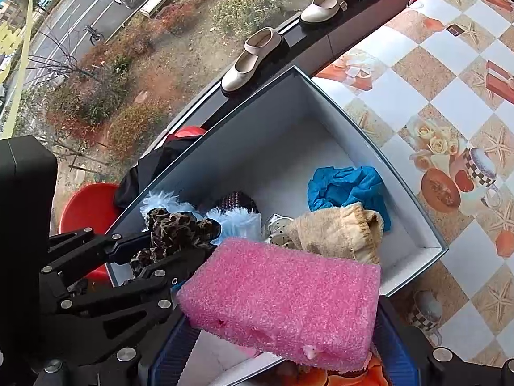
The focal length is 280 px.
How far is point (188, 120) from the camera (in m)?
0.796
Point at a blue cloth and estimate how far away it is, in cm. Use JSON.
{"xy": [343, 185], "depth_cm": 25.7}
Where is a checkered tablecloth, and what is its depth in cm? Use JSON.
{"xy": [504, 143], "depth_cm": 24.5}
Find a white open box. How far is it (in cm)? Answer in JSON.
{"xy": [428, 230], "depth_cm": 19.3}
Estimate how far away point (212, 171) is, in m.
0.297
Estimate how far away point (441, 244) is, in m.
0.182
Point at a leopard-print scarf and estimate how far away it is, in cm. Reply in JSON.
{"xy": [174, 230], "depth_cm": 17.7}
